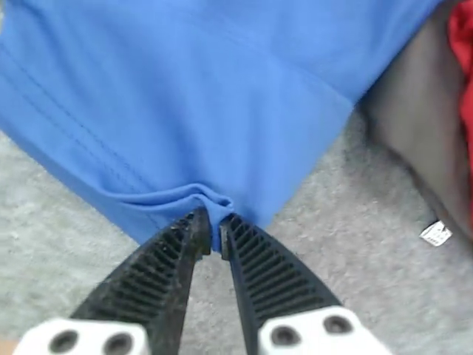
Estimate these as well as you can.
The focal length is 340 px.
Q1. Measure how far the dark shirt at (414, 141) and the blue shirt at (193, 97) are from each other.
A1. 9.5 cm.

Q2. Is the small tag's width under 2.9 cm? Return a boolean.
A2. True

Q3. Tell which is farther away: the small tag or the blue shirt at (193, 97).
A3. The small tag.

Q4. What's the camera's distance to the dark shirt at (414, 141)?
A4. 14.4 cm.

